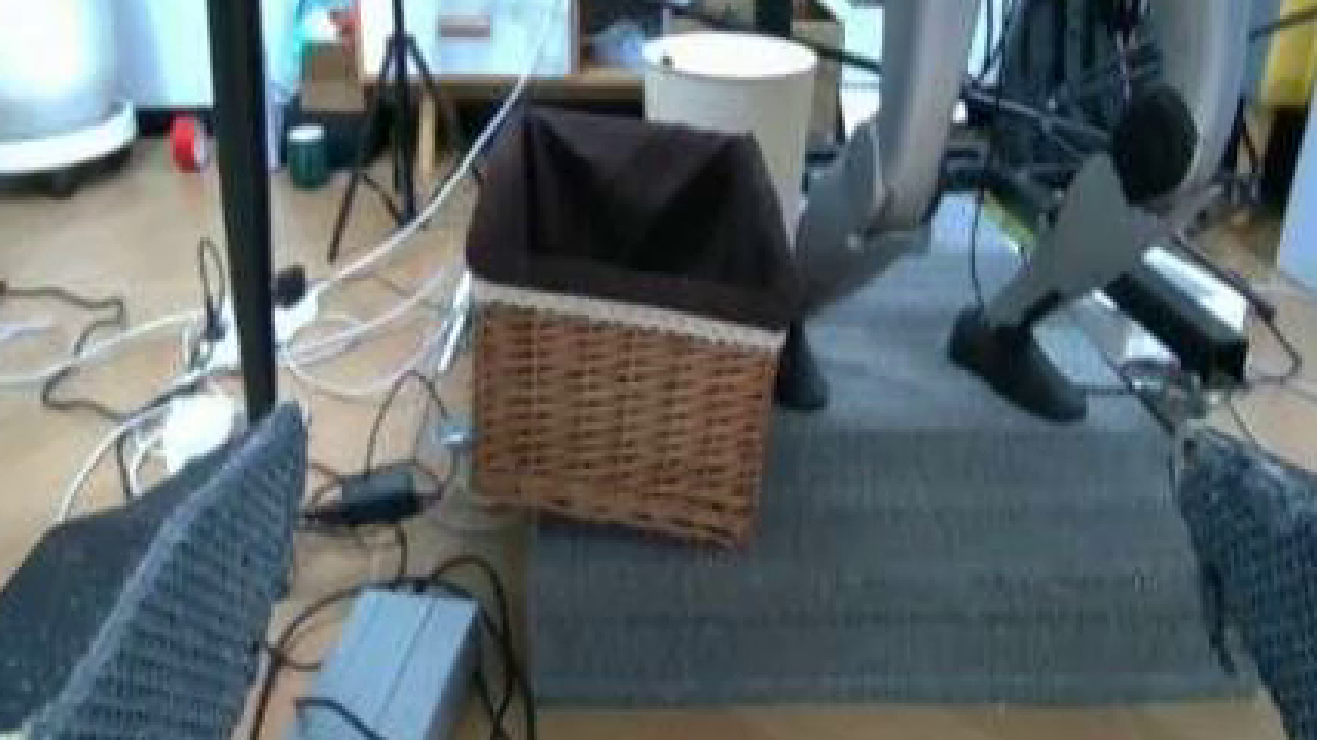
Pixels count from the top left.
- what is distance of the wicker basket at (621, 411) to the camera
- 961 millimetres.
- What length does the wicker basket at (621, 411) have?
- 282 millimetres.
